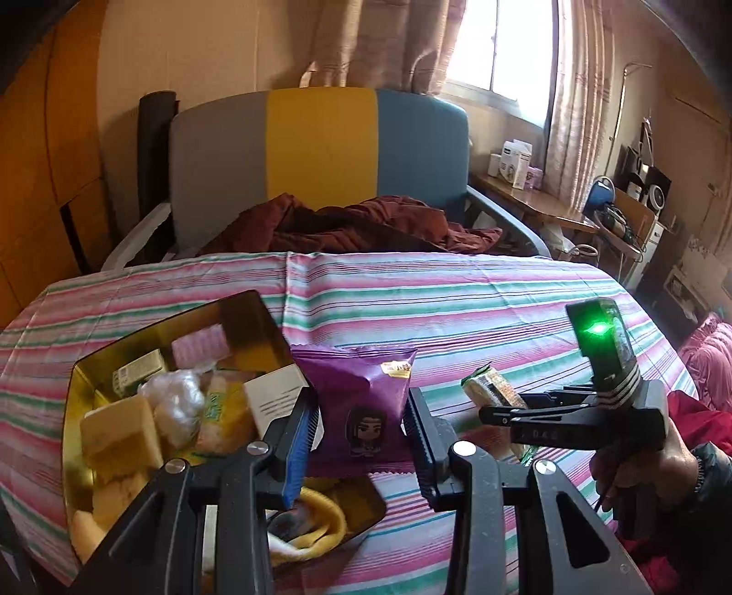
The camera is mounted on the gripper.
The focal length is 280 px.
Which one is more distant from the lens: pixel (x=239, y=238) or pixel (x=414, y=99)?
pixel (x=414, y=99)
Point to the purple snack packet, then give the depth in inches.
(x=366, y=403), 4 in
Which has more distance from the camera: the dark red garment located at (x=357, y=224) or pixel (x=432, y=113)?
pixel (x=432, y=113)
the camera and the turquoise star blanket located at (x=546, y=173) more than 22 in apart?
no turquoise star blanket in view
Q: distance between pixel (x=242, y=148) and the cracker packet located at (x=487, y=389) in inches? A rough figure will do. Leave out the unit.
38
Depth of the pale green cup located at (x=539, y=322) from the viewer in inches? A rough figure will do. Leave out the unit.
no pale green cup in this image
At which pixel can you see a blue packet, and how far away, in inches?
not in frame
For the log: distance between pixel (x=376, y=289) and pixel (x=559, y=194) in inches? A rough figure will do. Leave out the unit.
59
